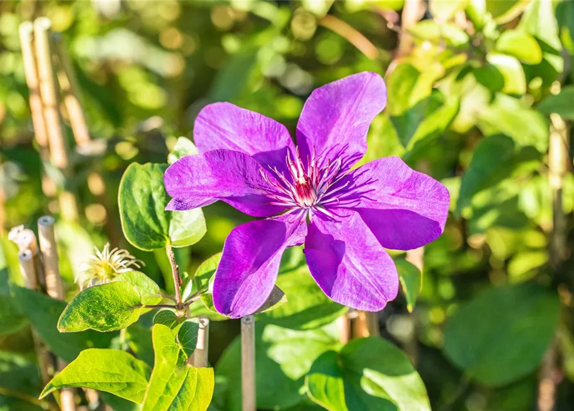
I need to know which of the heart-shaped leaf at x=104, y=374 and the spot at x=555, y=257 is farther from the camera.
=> The spot at x=555, y=257.
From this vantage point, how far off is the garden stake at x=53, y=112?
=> Around 60.1cm.
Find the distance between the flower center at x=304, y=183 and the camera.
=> Around 45.2cm.
